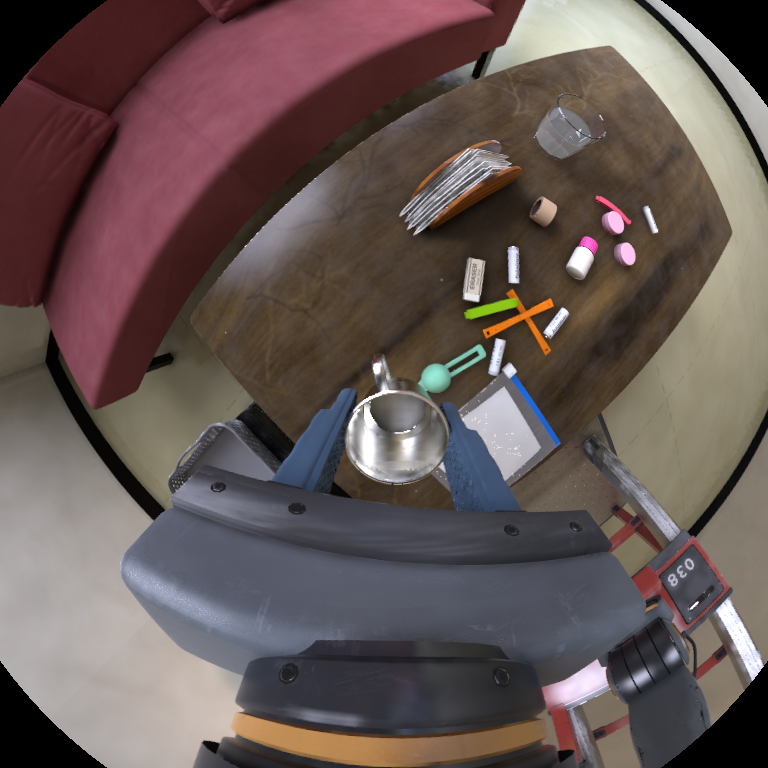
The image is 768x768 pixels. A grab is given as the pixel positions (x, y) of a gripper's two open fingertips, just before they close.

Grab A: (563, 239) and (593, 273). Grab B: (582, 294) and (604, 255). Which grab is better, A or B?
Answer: A

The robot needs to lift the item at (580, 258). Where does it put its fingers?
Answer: [[569, 283], [584, 232]]

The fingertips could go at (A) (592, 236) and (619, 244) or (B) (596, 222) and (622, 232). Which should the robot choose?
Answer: B

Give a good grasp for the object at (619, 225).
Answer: [[591, 217], [626, 231]]

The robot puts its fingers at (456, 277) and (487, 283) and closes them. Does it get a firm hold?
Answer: Yes

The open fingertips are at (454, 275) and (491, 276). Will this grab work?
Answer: Yes

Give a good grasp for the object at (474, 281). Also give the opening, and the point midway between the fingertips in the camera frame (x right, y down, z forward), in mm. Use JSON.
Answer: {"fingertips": [[456, 276], [487, 282]], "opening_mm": 43, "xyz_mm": [114, -135, 340]}

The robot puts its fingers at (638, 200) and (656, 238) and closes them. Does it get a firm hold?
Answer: Yes

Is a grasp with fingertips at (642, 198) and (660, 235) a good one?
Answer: No

